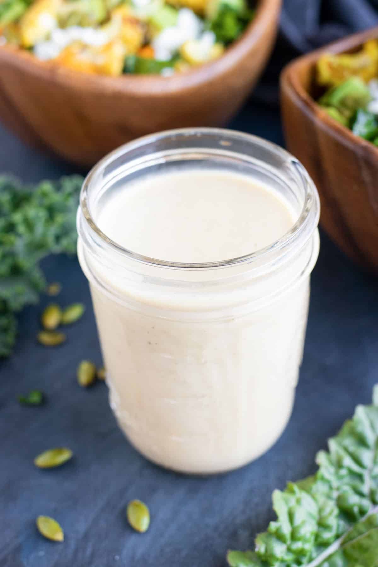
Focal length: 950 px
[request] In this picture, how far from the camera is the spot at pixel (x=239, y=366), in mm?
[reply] 289 mm.
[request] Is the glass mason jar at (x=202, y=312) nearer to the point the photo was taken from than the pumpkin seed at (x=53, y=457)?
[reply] Yes.
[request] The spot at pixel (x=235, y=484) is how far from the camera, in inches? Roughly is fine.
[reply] 13 in.
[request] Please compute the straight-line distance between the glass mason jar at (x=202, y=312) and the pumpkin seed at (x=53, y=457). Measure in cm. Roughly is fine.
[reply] 9 cm.
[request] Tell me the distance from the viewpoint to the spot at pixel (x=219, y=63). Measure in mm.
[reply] 383 mm.
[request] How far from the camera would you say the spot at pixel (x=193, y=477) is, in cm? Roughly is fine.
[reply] 33 cm.
